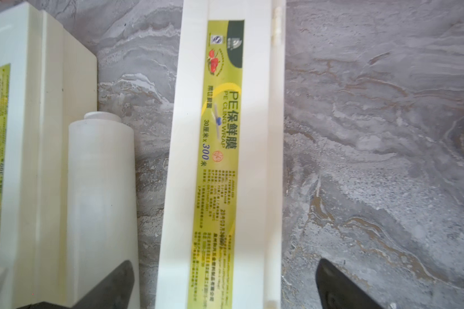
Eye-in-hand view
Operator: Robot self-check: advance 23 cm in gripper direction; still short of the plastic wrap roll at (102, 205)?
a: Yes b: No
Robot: b
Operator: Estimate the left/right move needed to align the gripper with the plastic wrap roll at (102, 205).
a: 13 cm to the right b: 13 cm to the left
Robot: b
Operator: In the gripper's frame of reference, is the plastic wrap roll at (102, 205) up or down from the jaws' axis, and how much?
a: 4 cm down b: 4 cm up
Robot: a
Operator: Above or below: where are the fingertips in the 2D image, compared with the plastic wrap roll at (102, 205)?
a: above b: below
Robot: b
